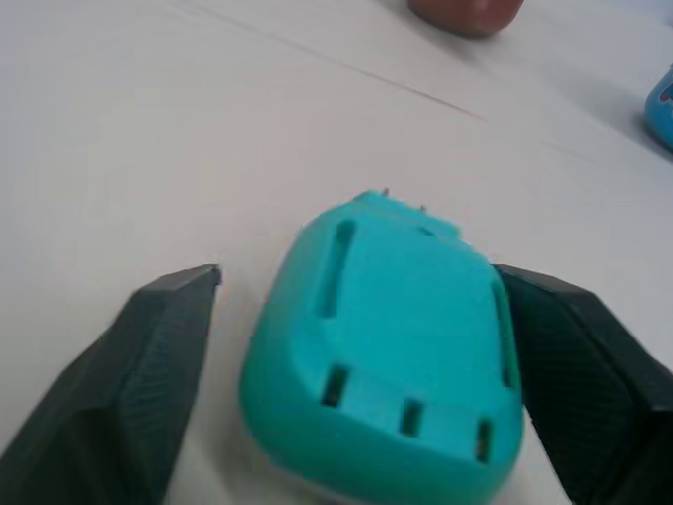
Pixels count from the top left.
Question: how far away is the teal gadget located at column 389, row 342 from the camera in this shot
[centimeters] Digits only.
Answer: 7.2

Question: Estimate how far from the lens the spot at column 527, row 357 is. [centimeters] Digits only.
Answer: 8.5

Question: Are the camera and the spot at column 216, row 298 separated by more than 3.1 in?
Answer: Yes.

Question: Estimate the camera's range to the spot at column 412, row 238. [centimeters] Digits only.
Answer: 9.1

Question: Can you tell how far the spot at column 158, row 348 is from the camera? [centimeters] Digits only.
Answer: 6.5

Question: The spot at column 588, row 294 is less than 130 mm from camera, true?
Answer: Yes.

